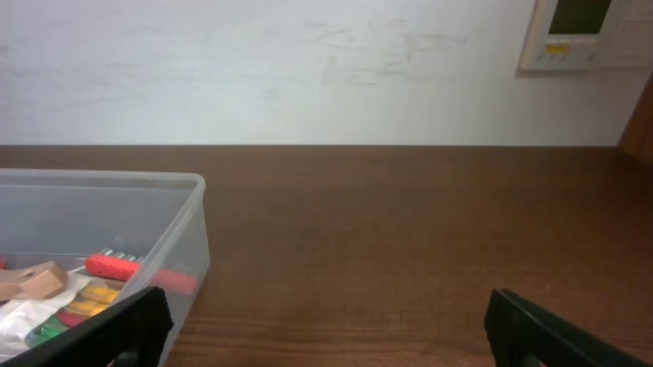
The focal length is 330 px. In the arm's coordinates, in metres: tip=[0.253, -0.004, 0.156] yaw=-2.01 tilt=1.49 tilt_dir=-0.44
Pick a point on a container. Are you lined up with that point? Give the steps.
Container: pixel (76, 213)
Where the gripper would land, going straight down: below the image
Offset right in the image ≈ -0.249 m
Offset up in the image ≈ 0.206 m
Image right, in the arm's axes = (cos(yaw), sin(yaw)) = (cos(-2.01), sin(-2.01)) = (-0.425, -0.905)
Image up, in the arm's axes = (-sin(yaw), cos(yaw)) = (0.905, -0.425)
Move = offset right · image right + offset up · image up = -0.249 · (-0.425, -0.905) + 0.206 · (0.905, -0.425) = (0.292, 0.138) m
Goal = tip + move = (0.253, -0.004) + (0.292, 0.138) = (0.545, 0.134) m
Length of the move = √(0.292² + 0.138²) = 0.323 m
Lined up (within 0.02 m)? 0.323 ≥ 0.02, so no
